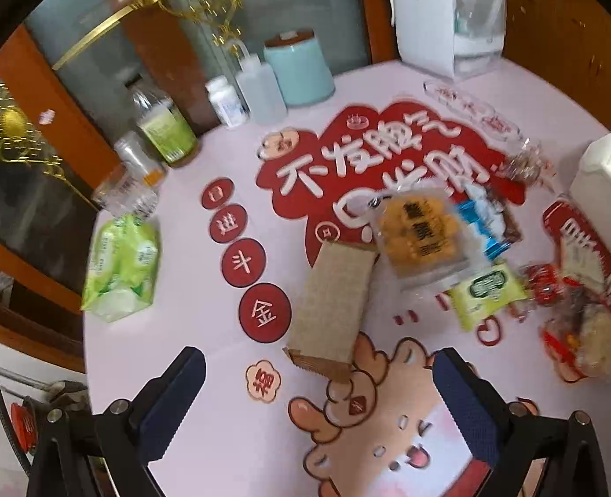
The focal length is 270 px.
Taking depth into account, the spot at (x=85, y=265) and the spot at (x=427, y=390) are 34.1 inches apart.
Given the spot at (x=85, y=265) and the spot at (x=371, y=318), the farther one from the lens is the spot at (x=85, y=265).
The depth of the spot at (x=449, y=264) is 8.3 inches.
